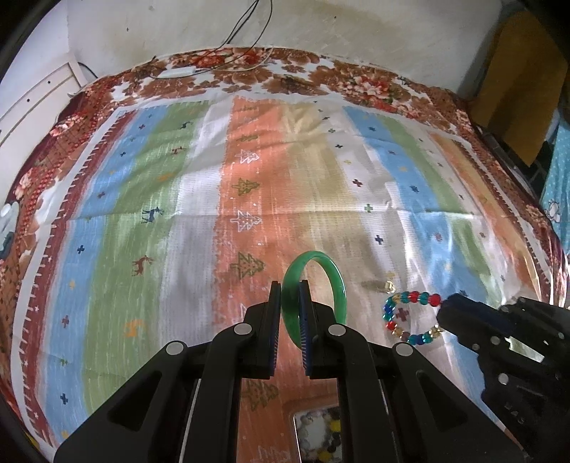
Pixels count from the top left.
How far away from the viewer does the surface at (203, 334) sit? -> 205 millimeters
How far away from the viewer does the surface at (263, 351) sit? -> 71 millimeters
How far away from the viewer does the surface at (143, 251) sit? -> 243 millimeters
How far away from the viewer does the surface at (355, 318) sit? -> 241 millimeters
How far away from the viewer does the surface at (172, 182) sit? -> 313 millimeters
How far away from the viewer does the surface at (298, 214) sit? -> 314 millimeters
